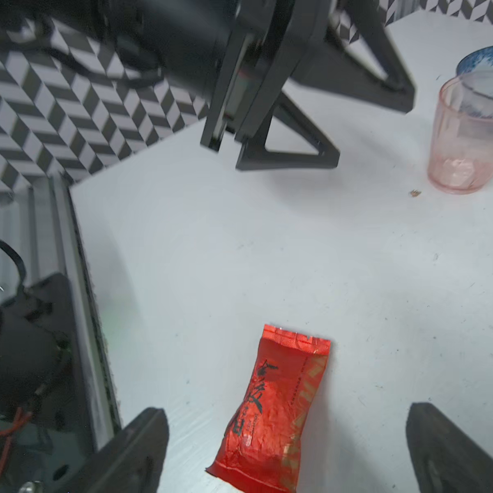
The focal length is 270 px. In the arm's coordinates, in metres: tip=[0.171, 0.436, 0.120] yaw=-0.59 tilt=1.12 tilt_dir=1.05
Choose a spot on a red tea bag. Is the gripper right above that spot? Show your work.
Red tea bag: at (274, 409)
Where the gripper would land: (288, 441)
Gap right in the picture ≈ -0.008 m
Gap up in the picture ≈ 0.016 m
Picture right, in the arm's axes = (cos(yaw), sin(yaw)) = (cos(-0.59), sin(-0.59)) = (0.831, -0.556)
Picture up, in the arm's axes = (-sin(yaw), cos(yaw)) = (0.556, 0.831)
Move = gap right * picture right + gap up * picture up = -0.008 * (0.831, -0.556) + 0.016 * (0.556, 0.831) = (0.002, 0.018) m
Target = tip + move = (0.171, 0.436) + (0.002, 0.018) = (0.173, 0.454) m
Length of the move = sqrt(0.002^2 + 0.018^2) = 0.018 m
Lined up (within 0.02 m)? 0.018 < 0.02, so yes
